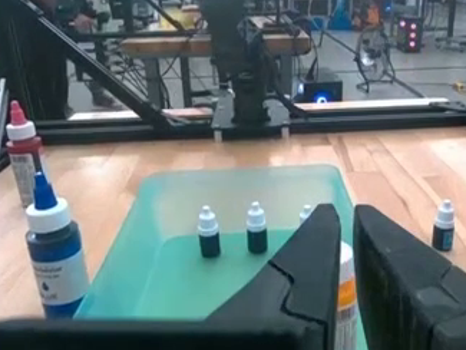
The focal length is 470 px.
From the camera's view, the tall blue bottle at column 52, row 238 is located, with respect to the hand, on the left.
For the red-capped bottle at column 23, row 145 versus the tall blue bottle at column 52, row 238 in the camera frame, the vertical direction is up.
Direction to move the gripper sideways, away from the red-capped bottle at column 23, row 145: right.
